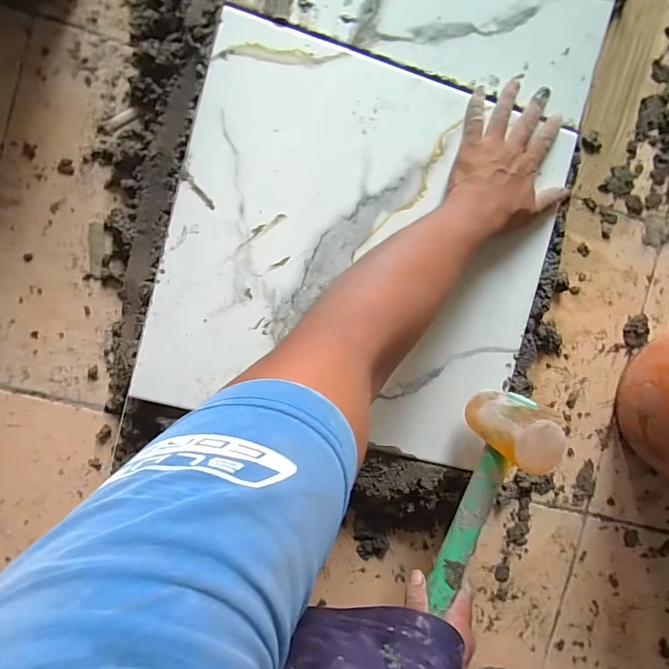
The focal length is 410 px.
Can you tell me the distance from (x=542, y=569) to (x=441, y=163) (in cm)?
53.7

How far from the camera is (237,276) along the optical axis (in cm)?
41.9

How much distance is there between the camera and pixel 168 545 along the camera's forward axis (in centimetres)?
12.3

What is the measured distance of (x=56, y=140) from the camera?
45.2cm

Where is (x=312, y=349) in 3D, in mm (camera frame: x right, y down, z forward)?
(-12, 8, 232)

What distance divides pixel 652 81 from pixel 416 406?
1.768 ft

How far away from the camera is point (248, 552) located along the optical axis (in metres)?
0.14

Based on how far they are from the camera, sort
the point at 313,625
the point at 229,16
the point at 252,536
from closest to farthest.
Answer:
1. the point at 252,536
2. the point at 313,625
3. the point at 229,16

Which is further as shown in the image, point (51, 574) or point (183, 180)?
point (183, 180)

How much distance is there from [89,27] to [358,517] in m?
0.64

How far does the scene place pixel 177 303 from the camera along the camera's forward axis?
1.354 ft

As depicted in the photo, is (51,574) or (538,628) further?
(538,628)

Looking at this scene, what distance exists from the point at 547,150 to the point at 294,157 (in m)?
0.27

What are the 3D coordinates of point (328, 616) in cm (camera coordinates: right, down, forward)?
(-0.3, 14.9, 21.6)

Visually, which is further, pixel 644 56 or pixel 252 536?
pixel 644 56

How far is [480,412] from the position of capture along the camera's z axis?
397 mm

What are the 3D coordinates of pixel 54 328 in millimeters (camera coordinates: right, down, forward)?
(-314, -6, 462)

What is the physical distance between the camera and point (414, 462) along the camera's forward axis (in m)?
0.46

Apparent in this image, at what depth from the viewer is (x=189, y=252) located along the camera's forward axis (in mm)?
412

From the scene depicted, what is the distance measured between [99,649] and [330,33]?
50.5 centimetres

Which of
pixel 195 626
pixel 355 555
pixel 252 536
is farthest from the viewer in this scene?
pixel 355 555

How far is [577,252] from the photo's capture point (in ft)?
1.76

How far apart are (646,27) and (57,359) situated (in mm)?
840
